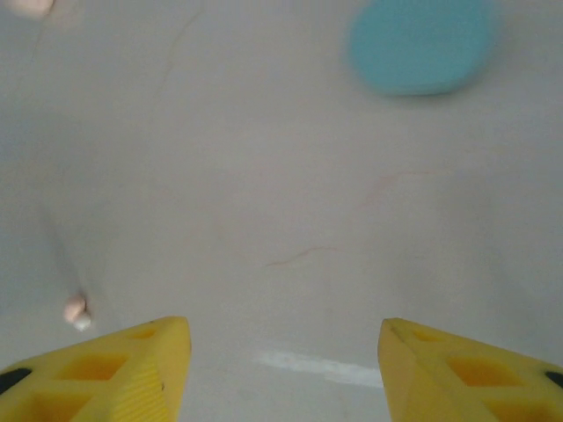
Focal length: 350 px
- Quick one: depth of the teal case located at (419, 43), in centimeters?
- That's 14.3 centimeters.
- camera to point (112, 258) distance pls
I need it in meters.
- Estimated at 0.268 meters.
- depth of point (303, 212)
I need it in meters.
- Depth: 0.195 meters.
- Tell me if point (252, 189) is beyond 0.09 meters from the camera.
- yes
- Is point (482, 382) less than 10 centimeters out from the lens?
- yes
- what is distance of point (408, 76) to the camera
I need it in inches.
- The depth is 5.7 inches.
